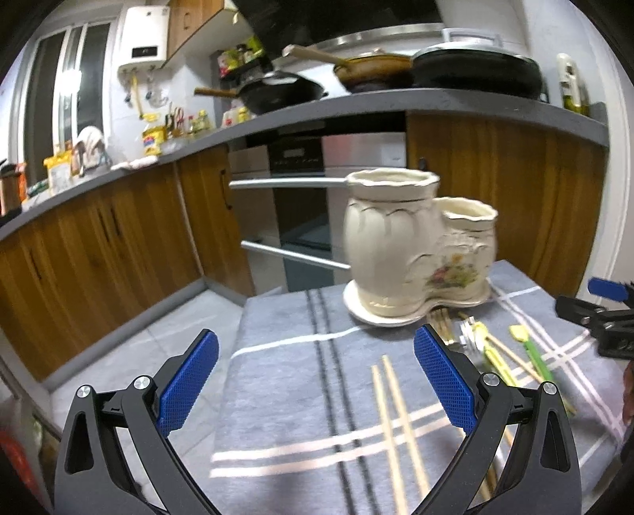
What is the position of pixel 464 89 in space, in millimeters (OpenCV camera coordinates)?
(259, -301, 289)

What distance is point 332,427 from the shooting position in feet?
0.500

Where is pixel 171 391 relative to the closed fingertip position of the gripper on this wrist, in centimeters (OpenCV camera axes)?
(-4.9, 1.0, -6.7)

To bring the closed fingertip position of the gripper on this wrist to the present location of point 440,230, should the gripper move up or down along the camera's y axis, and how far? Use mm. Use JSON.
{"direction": "up", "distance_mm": 63}

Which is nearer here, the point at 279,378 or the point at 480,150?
the point at 279,378

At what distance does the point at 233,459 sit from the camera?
12.6 cm

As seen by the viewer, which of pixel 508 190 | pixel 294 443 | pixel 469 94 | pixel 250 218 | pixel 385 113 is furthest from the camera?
pixel 250 218

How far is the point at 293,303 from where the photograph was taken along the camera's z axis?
29.9 cm

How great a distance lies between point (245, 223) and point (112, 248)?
25.57 inches

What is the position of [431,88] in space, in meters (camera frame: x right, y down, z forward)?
(0.203, -0.305, 0.317)

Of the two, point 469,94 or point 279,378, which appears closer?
point 279,378

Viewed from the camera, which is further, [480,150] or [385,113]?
[385,113]

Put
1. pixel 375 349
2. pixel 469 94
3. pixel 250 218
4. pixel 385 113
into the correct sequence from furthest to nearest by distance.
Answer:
pixel 250 218 → pixel 385 113 → pixel 469 94 → pixel 375 349

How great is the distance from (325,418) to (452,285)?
177mm

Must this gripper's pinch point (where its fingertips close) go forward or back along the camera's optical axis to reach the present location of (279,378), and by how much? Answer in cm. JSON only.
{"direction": "forward", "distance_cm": 6.8}

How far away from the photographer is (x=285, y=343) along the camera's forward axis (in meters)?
0.239

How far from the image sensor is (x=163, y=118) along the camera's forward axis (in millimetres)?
1117

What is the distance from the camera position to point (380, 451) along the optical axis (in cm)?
12.9

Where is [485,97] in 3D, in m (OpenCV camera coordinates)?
(0.284, -0.277, 0.267)

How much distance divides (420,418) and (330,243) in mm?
525

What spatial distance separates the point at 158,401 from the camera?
57mm

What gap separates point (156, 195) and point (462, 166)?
3.837 feet

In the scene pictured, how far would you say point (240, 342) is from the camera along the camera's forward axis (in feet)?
0.803

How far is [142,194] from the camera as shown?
87.1 centimetres

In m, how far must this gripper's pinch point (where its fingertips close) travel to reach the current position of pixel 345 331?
0.128

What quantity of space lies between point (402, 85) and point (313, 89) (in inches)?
16.23

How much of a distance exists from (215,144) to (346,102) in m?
0.509
